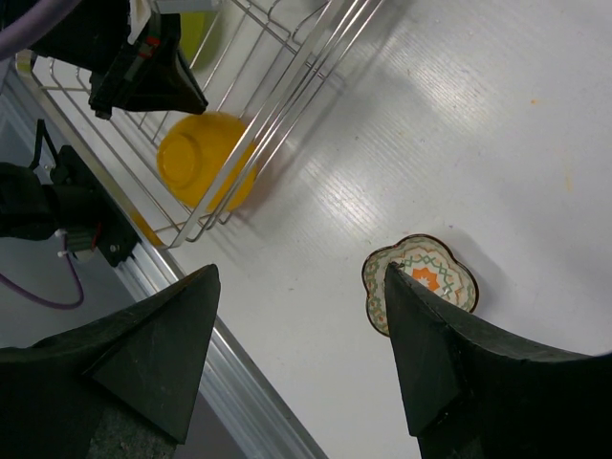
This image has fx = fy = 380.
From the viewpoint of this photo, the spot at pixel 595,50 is 11.0 inches away.
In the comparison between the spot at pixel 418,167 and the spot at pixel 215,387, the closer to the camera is the spot at pixel 418,167.
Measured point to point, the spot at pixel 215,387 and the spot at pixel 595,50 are 20.7 inches apart.
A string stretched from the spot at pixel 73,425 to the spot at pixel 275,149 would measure 14.4 inches.
